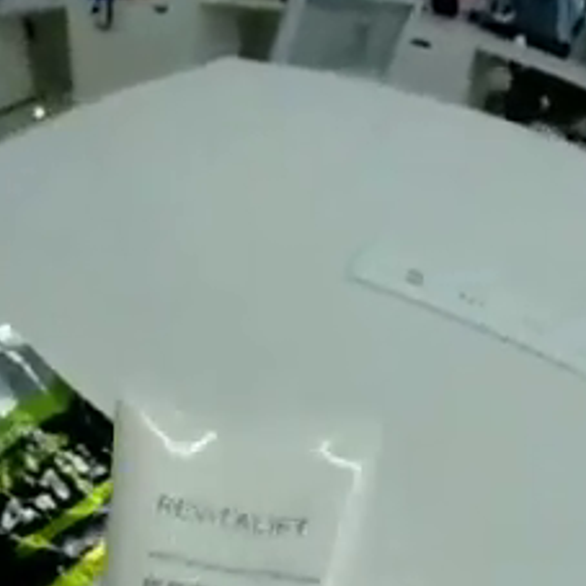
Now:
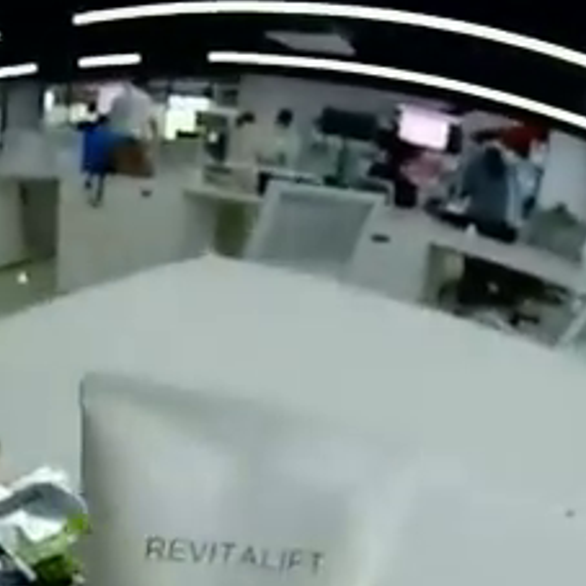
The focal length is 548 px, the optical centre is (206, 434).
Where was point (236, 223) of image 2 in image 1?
[260, 28]
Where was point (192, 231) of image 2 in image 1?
[211, 39]
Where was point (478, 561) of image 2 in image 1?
[558, 446]
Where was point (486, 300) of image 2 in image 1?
[538, 116]
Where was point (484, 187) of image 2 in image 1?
[529, 3]
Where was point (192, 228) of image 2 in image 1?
[211, 37]
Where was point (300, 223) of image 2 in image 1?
[331, 25]
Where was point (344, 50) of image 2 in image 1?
out of view
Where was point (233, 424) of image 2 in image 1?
moved
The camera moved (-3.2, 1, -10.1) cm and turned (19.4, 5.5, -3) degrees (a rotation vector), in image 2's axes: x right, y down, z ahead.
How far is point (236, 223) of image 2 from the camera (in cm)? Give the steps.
Match in image 1: (260, 28)
Lens distortion: too large to triangulate
Estimated depth: about 254.3 cm
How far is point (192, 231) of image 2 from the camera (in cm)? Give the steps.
Match in image 1: (211, 39)
Lens distortion: too large to triangulate
Estimated depth: about 254.3 cm
